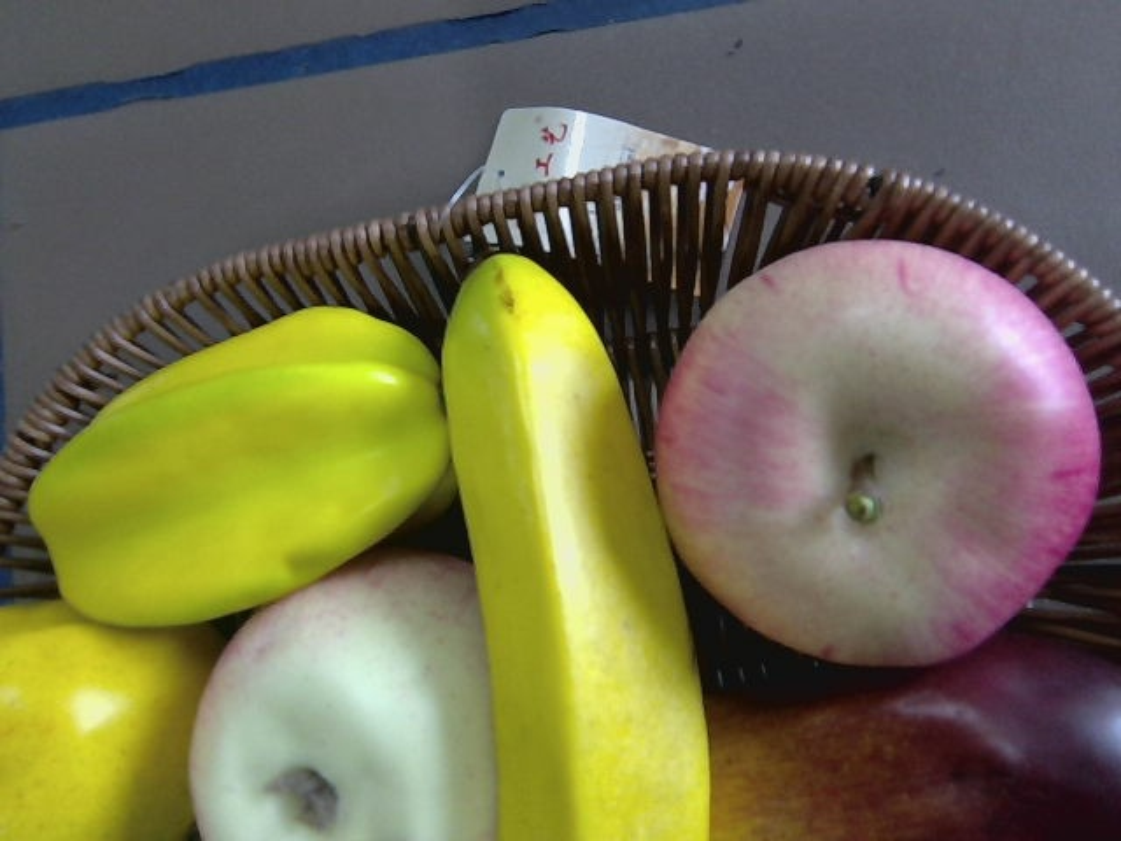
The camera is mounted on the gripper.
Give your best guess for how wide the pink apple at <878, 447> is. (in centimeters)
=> approximately 7.5 cm
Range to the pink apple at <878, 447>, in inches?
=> approximately 5.4 in
